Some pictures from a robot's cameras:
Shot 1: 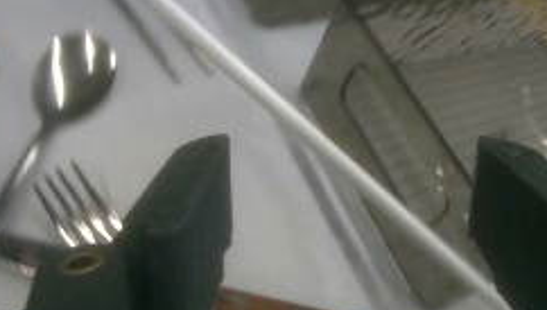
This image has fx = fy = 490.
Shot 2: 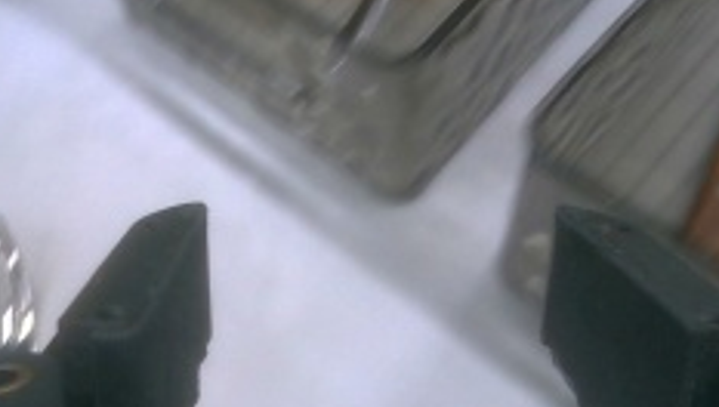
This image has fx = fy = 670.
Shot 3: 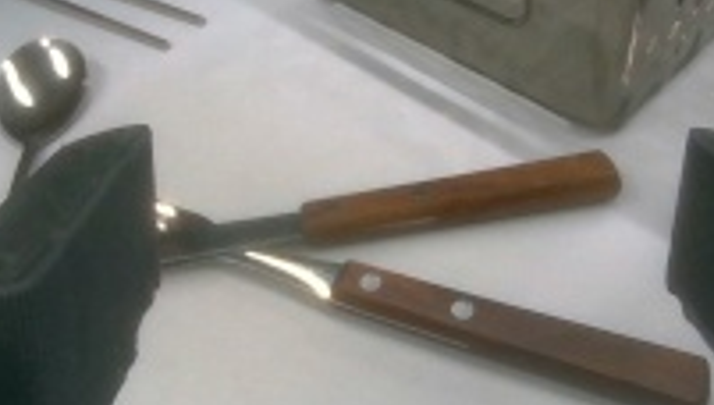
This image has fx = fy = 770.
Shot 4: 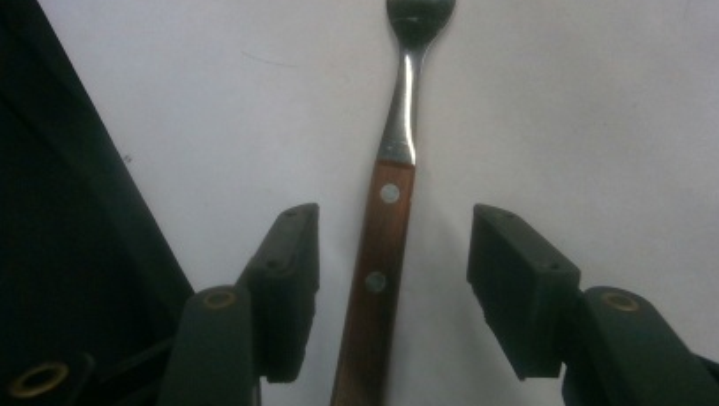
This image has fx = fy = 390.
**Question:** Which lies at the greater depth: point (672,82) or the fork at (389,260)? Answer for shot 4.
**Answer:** point (672,82)

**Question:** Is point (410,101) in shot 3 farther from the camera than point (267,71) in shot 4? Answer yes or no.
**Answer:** yes

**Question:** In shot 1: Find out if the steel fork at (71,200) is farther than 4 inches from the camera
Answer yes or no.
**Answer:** yes

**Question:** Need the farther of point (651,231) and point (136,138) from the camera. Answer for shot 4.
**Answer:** point (136,138)

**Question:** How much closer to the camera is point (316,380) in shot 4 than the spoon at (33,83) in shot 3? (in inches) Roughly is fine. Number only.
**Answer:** 7

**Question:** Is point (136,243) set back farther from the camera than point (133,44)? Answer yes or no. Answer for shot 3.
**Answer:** no

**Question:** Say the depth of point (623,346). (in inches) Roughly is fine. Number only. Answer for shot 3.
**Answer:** 8

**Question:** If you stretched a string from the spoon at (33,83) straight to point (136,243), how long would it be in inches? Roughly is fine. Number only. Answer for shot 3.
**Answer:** 9

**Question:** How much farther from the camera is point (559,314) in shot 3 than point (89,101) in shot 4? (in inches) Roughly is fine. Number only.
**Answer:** 3

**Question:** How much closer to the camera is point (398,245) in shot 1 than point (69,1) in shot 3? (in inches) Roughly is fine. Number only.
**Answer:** 4

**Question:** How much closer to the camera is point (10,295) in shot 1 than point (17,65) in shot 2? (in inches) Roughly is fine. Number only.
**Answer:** 3

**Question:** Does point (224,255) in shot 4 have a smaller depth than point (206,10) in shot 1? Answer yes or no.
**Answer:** yes

